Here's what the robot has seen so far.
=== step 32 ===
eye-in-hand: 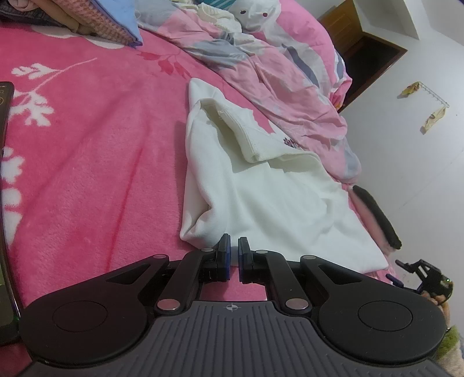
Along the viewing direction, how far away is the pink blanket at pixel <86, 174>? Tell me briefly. The pink blanket at pixel <86, 174> sits about 10.8 centimetres away.
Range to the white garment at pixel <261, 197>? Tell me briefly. About 19.6 centimetres from the camera.
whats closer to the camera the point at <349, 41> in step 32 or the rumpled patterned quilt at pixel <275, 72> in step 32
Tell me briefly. It's the rumpled patterned quilt at pixel <275, 72> in step 32.
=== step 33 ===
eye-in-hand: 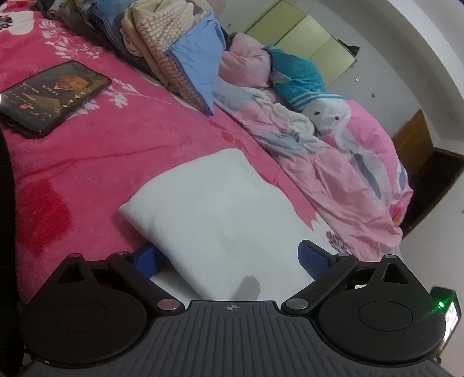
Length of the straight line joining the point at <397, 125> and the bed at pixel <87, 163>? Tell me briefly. 297.3 centimetres or so.
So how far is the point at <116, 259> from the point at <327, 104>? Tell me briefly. Just about 95.9 centimetres.
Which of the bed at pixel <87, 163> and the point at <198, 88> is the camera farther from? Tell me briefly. Farther: the point at <198, 88>
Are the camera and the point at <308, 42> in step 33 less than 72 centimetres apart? No.
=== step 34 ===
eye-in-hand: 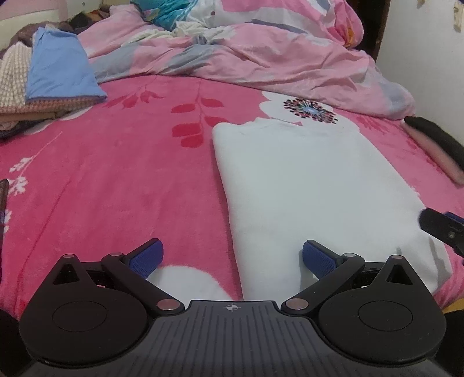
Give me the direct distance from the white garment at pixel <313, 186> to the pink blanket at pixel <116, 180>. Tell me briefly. 20.8 centimetres or so.
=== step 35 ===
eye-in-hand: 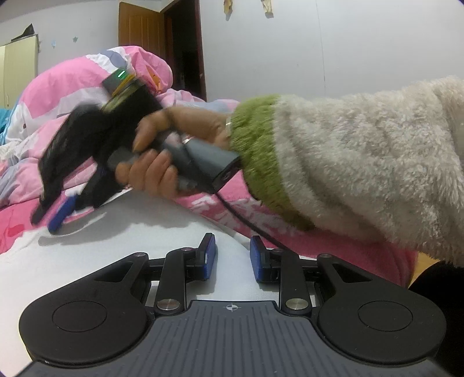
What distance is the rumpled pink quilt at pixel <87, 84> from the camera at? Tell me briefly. Around 60.2 centimetres.
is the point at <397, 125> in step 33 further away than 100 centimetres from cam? Yes.
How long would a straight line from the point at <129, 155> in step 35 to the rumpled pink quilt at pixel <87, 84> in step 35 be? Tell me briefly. ~71.1 centimetres
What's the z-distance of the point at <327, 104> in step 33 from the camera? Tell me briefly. Approximately 82.2 centimetres.
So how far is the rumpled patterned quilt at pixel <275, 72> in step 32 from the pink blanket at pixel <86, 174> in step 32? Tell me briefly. 65.0 centimetres
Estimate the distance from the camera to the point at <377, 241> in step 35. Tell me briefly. It's about 16.0 centimetres away.
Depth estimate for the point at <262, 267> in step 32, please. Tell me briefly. Roughly 9.8 centimetres from the viewpoint.
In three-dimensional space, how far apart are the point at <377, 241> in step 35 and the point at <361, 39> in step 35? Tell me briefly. Straight line: 137.2 centimetres.
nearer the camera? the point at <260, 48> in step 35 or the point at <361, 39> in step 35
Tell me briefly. The point at <361, 39> in step 35, I think.
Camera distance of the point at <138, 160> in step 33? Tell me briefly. Somewhere near 18.0 centimetres.
